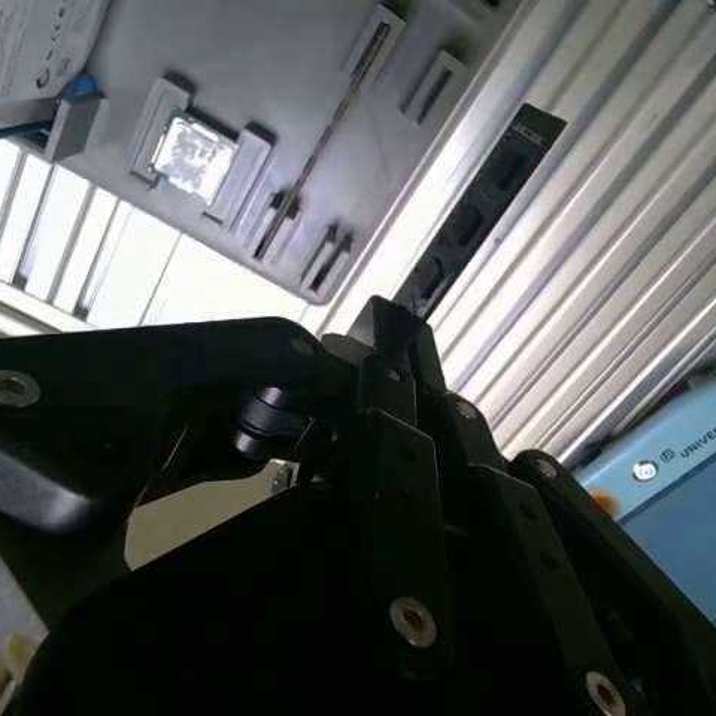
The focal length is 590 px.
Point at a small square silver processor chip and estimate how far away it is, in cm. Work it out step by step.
Position in the image: (196, 155)
Edges: (161, 140), (224, 175)
Span in the image = √((224 - 161)² + (175 - 140)²) = 72 px
True span ≈ 3.6 cm
Distance = focal length × true span / span in the image = 590 × 3.6 / 72 = 29.5 cm
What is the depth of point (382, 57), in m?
0.287
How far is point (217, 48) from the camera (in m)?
0.295
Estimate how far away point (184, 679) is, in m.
0.056
